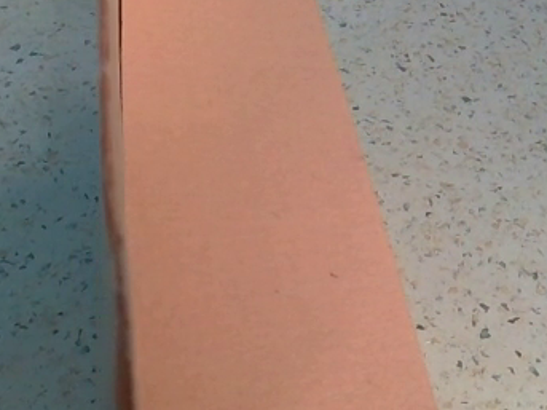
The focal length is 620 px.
<question>The paper box near 262,235 and point 153,335: distance? Roughly is fine.</question>
<answer>22 millimetres.</answer>
<question>Which is closer to where the photo was taken from, the paper box near 262,235 or point 23,187?</question>
<answer>The paper box near 262,235.</answer>
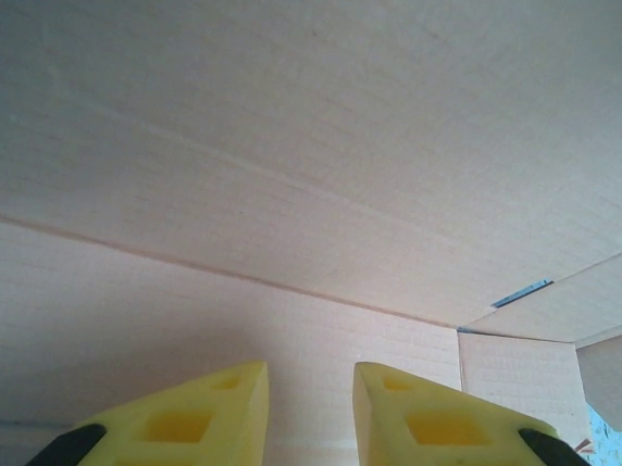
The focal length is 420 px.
<question>Point 395,326 and the paper box near 282,187: distance? Roughly is fine.</question>
<answer>70 millimetres.</answer>
<question>Which is closer to where the photo was taken from, the paper box near 282,187 or point 311,332?</question>
<answer>The paper box near 282,187.</answer>
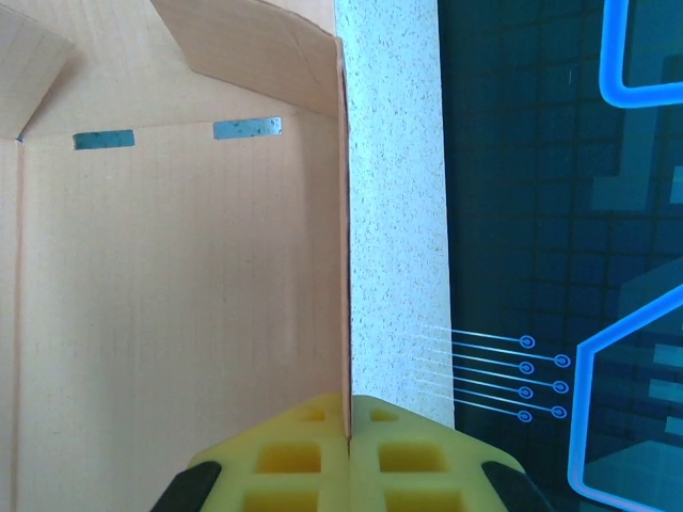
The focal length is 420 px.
<question>Point 467,399 and point 476,243: distance? Roughly is fine.</question>
<answer>225 millimetres.</answer>
<question>Which is closer to where the photo was taken from, point 168,191 or point 467,399?</question>
<answer>Point 168,191.</answer>
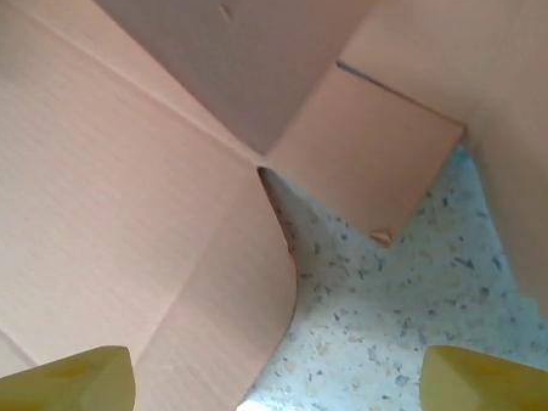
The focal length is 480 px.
<question>Point 236,338 and the paper box near 86,226: distance? Roughly is fine.</question>
<answer>67 millimetres.</answer>
<question>Which is closer to where the photo was taken from, point 414,372 or the paper box near 86,226?</question>
<answer>Point 414,372.</answer>
